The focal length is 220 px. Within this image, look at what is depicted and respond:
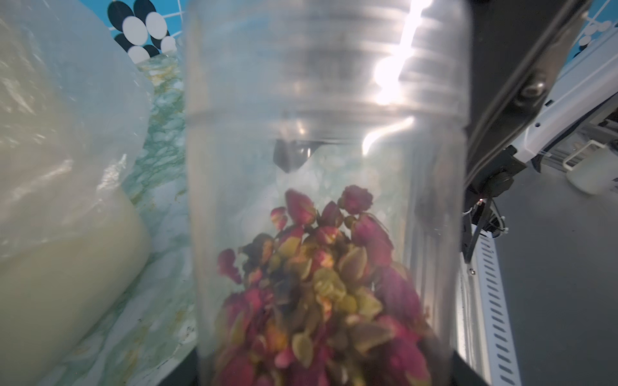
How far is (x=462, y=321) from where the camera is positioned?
0.308 meters

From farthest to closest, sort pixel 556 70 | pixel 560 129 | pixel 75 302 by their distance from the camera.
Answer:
pixel 560 129
pixel 75 302
pixel 556 70

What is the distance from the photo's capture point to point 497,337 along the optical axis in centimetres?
30.4

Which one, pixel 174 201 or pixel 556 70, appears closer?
pixel 556 70

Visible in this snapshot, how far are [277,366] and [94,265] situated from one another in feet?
0.783

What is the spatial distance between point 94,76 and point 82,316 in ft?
0.723

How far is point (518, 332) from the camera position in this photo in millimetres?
315

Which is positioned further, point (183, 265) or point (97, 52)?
point (183, 265)

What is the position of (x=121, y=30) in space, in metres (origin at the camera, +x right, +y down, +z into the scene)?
(-0.453, -0.322, 0.492)

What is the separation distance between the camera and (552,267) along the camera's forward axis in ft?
1.327

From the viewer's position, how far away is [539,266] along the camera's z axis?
0.398m

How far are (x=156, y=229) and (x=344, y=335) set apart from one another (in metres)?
0.324

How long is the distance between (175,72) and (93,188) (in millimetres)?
526

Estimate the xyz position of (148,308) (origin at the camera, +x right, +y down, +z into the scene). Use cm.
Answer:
(-19.3, 13.4, 24.3)

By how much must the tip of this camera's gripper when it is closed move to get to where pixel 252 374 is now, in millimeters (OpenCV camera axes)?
(-16, -8, -44)

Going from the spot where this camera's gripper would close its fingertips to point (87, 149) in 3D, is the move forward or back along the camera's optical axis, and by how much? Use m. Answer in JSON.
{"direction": "forward", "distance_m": 0.022}

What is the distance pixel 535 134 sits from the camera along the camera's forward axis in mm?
287

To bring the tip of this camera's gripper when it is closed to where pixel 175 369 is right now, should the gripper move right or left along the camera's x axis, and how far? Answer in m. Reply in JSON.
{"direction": "left", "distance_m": 0.038}

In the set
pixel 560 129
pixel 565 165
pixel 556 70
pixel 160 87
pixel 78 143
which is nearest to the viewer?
pixel 556 70

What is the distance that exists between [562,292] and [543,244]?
0.294 feet

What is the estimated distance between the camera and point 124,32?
1.633 ft

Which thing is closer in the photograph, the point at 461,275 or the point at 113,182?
the point at 113,182

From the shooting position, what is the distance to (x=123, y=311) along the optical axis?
23.7 cm

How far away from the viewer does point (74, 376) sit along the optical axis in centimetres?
20.2

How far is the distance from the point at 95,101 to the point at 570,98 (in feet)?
1.485

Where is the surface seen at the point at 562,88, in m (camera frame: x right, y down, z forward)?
(0.298, -0.106, 0.264)

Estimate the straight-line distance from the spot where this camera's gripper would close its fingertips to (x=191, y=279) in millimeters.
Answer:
244
